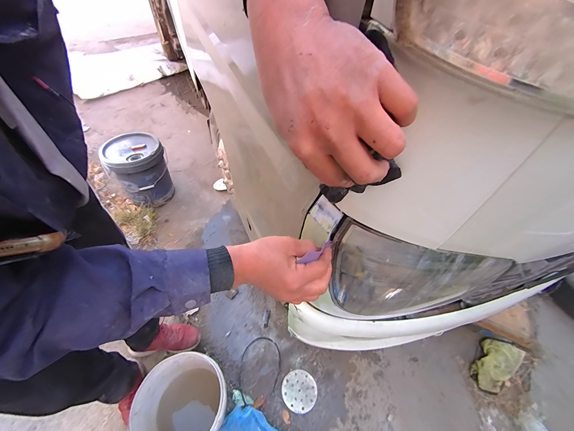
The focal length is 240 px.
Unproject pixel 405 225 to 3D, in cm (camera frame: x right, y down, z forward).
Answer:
(15.5, 1.3, 31.8)

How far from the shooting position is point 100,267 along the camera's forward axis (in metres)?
0.265

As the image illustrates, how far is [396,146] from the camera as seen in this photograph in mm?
181

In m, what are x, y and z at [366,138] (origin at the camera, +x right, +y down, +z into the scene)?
(0.062, -0.059, 0.187)

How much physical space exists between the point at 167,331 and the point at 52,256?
34.82 inches

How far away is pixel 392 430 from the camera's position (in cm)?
90.3

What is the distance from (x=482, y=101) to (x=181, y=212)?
1558 mm

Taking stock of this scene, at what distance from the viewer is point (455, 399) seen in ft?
3.176

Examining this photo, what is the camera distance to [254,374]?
3.318 ft

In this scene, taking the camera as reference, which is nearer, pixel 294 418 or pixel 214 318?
pixel 294 418

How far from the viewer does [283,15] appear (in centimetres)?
18.4

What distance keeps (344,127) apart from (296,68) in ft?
0.193

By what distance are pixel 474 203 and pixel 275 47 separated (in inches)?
10.61

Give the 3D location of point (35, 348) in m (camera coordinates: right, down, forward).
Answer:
(-0.225, 0.119, 0.217)

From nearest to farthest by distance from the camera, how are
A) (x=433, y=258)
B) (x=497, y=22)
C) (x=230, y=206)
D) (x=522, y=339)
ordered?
(x=497, y=22), (x=433, y=258), (x=522, y=339), (x=230, y=206)

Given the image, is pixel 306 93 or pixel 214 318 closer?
pixel 306 93

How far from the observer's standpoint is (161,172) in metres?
1.468

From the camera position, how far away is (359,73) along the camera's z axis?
16.9 centimetres

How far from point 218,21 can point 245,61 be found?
42.5 centimetres

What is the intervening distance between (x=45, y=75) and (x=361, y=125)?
26.1 centimetres

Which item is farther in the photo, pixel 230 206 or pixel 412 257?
pixel 230 206

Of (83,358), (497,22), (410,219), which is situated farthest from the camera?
(83,358)

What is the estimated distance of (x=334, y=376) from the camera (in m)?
1.012
